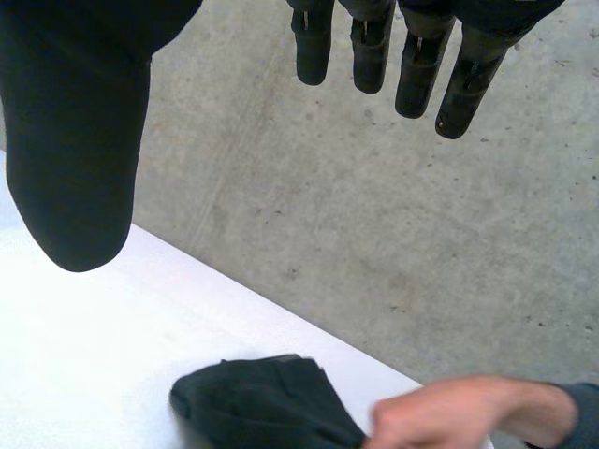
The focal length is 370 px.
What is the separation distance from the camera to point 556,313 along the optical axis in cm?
63.7

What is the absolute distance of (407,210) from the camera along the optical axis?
663 mm

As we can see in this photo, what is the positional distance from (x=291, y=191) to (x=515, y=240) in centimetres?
40.3

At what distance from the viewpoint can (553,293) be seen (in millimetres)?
632

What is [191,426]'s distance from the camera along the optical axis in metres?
0.377

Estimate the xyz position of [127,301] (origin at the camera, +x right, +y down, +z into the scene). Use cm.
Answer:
(-24.3, 11.6, 53.0)

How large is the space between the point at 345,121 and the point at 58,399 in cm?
56.6

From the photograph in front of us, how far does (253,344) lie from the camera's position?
0.574 m

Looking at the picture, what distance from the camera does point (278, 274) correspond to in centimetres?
73.4

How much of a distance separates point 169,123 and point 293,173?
269mm

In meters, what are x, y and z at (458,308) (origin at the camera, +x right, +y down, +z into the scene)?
(0.296, 0.159, 0.671)

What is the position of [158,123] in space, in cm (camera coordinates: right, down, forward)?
(-27.5, -19.7, 73.5)

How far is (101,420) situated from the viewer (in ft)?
1.132

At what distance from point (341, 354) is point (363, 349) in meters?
0.064

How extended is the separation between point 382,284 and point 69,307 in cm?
50.5

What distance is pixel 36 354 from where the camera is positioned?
0.380 metres

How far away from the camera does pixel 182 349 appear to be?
489mm

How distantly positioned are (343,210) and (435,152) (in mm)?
189
